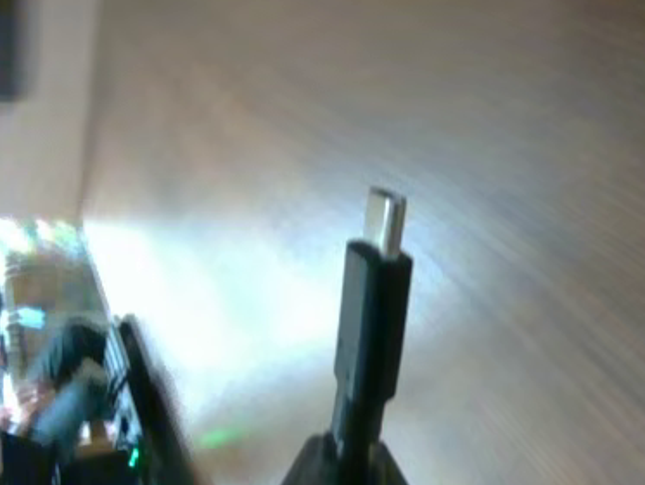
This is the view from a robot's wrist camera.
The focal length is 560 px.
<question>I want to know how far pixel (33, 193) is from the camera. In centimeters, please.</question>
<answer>approximately 91.0 cm</answer>
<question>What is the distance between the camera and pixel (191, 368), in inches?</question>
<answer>approximately 17.6 in</answer>
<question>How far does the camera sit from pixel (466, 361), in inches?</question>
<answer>approximately 7.9 in</answer>
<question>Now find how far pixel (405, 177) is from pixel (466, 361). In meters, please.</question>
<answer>approximately 0.077 m</answer>
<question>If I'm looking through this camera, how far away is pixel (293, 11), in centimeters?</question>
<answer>approximately 30.6 cm</answer>
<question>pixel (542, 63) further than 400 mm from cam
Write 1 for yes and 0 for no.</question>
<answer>0</answer>
